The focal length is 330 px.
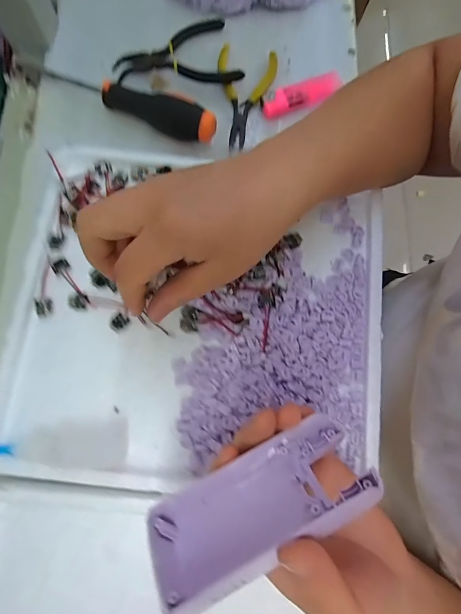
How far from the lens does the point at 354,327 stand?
0.252 m

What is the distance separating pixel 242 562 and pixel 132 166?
28.1 centimetres

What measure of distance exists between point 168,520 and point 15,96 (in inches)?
15.14

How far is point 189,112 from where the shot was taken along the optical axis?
11.05 inches

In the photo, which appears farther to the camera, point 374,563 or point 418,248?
point 418,248

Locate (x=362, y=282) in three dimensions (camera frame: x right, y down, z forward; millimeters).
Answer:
(104, -19, 259)

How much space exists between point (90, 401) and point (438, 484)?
0.227 metres

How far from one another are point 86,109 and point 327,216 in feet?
0.775

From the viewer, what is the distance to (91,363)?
24.2 cm

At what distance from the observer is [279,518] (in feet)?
0.549

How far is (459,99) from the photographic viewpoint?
0.228 meters

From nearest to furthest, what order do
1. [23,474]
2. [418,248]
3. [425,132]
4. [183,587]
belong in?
[183,587] → [23,474] → [425,132] → [418,248]

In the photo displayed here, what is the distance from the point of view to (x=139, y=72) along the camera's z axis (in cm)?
30.0

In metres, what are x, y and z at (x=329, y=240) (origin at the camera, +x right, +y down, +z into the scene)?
(0.081, -0.054, 0.267)

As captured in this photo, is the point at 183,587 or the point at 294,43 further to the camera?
the point at 294,43

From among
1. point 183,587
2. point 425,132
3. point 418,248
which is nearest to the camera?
point 183,587

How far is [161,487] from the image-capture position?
0.723 feet

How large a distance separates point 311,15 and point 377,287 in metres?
0.290

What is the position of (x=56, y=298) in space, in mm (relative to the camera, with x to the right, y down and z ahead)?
(-132, -7, 250)

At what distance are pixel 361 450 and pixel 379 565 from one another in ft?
0.234

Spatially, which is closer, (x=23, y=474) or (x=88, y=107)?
(x=23, y=474)

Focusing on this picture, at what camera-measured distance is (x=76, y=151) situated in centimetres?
27.2

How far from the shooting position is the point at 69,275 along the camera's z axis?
0.835 feet
